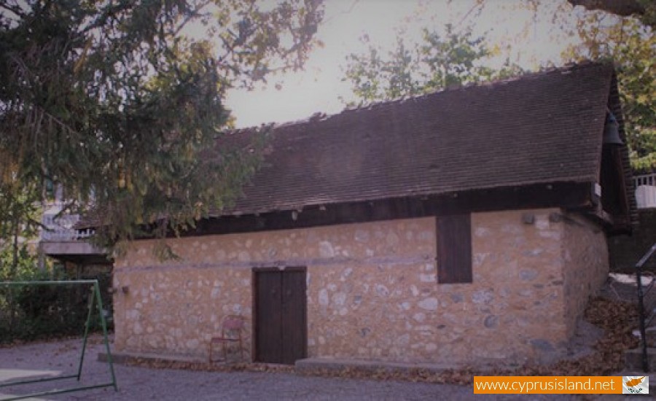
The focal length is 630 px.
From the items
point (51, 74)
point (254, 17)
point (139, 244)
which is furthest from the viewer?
point (139, 244)

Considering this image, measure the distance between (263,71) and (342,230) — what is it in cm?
429

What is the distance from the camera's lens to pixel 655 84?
14898 mm

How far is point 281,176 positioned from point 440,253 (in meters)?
4.17

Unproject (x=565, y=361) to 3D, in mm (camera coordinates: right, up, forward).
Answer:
(3432, -2325, 9055)

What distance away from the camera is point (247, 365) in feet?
38.0

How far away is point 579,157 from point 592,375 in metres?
3.17

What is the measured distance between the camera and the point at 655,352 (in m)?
7.79

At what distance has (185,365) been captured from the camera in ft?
40.0

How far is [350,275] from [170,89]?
5175mm

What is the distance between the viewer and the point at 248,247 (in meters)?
12.3

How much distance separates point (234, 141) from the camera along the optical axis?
1585 cm

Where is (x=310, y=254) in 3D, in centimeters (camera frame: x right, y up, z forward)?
(-32, -99, 1155)

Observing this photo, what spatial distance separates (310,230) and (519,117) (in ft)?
14.2

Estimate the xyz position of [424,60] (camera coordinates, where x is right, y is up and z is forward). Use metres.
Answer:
(4.36, 6.30, 28.25)

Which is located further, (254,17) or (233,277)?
(233,277)

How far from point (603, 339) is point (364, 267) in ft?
13.0

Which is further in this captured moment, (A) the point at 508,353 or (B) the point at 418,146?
(B) the point at 418,146

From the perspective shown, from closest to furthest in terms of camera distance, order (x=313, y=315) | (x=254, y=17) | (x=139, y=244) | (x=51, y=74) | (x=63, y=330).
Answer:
(x=51, y=74)
(x=254, y=17)
(x=313, y=315)
(x=139, y=244)
(x=63, y=330)

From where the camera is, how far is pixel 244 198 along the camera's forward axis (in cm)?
1255

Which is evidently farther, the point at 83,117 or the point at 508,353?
the point at 508,353

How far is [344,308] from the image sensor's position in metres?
11.1

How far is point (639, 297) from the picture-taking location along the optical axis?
7.79 metres
